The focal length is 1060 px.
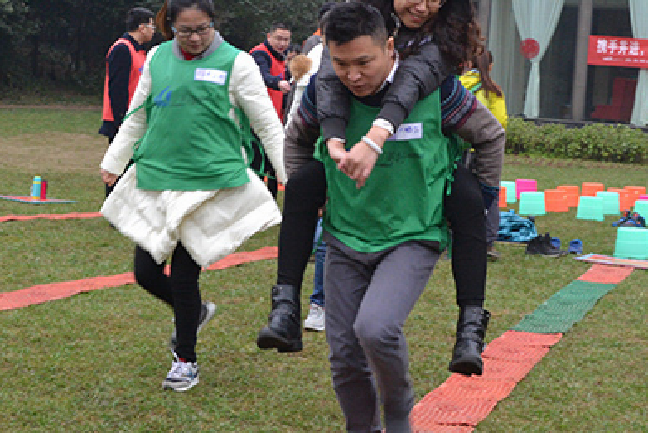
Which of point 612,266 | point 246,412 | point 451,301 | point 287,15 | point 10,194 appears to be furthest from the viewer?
point 287,15

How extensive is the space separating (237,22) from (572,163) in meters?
12.9

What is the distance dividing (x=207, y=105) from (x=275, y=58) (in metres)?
5.55

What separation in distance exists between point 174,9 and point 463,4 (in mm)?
1455

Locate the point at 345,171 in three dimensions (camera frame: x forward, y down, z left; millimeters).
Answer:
(3250, -138, -67)

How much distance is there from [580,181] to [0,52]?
18.8 meters

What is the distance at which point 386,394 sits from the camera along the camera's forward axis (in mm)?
3711

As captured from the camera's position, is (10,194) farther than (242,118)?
Yes

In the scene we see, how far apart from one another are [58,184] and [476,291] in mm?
10642

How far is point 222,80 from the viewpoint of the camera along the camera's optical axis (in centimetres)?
468

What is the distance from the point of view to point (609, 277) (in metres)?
8.16

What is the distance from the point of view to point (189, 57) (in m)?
4.71

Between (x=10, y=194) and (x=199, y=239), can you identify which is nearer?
(x=199, y=239)

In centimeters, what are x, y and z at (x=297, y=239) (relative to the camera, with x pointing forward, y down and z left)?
(363, 8, 9)

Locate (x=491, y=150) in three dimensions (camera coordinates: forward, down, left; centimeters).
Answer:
(361, -23, -57)

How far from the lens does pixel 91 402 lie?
4.62 metres

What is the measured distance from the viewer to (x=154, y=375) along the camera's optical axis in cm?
509

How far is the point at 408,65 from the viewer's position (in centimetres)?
344

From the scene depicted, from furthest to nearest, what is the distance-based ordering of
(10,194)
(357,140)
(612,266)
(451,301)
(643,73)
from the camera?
(643,73), (10,194), (612,266), (451,301), (357,140)

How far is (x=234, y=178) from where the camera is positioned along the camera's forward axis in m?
4.74

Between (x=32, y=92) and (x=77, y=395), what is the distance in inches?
1069

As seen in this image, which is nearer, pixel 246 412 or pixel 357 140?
pixel 357 140

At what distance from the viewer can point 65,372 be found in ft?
16.6
